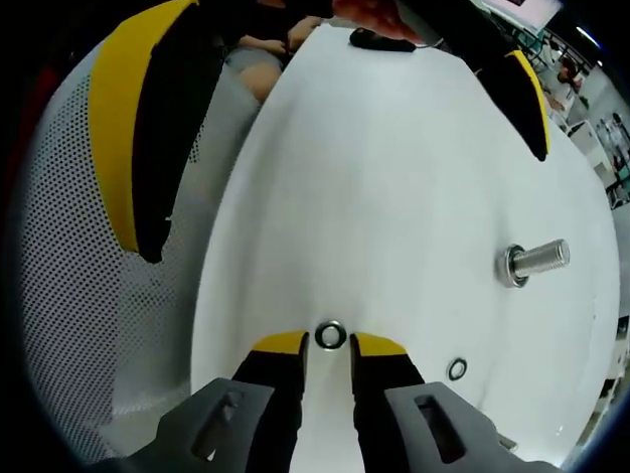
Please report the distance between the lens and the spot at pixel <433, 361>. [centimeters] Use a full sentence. The spot at pixel <433, 361> appears at a camera distance of 11.1cm.
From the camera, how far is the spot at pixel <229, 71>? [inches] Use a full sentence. The depth of the spot at pixel <229, 71> is 5.7in.
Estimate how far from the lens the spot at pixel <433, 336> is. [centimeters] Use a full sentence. From the viewpoint of this photo, the spot at pixel <433, 336> is 11.7cm away.
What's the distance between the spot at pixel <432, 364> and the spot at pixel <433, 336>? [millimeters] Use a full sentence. The distance of the spot at pixel <432, 364> from the spot at pixel <433, 336> is about 21mm.
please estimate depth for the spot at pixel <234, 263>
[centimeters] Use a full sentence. The distance from the camera to the spot at pixel <234, 263> is 13.5cm.
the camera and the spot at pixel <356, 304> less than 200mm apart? Yes.
